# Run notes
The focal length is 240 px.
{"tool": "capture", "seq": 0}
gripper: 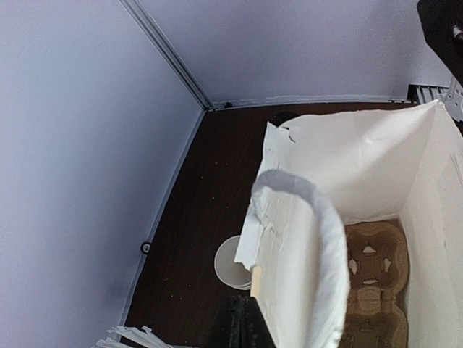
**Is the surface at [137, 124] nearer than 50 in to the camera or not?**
Yes

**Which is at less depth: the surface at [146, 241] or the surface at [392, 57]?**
The surface at [392, 57]

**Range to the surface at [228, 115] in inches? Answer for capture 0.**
Approximately 31.3 in

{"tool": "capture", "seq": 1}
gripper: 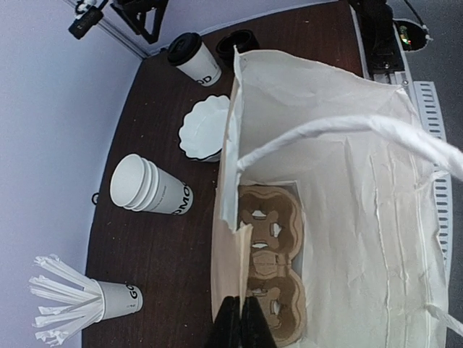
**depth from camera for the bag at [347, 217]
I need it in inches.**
Approximately 13.0 in

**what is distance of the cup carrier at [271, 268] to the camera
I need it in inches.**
Approximately 13.0 in

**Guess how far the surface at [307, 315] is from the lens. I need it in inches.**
Approximately 12.1 in

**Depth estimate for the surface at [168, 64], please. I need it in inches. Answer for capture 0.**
Approximately 28.3 in

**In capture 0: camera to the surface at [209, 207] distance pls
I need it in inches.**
Approximately 25.1 in

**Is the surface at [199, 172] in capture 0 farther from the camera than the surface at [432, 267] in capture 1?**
Yes

